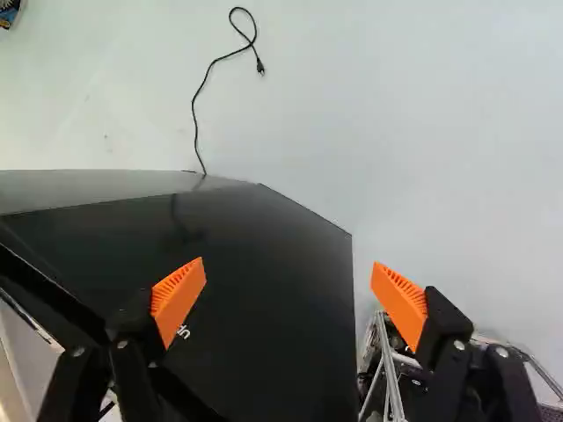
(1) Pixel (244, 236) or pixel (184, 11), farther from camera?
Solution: pixel (184, 11)
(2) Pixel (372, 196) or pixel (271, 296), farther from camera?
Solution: pixel (372, 196)
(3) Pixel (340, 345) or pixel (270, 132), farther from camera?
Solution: pixel (270, 132)
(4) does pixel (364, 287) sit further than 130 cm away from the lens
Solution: no
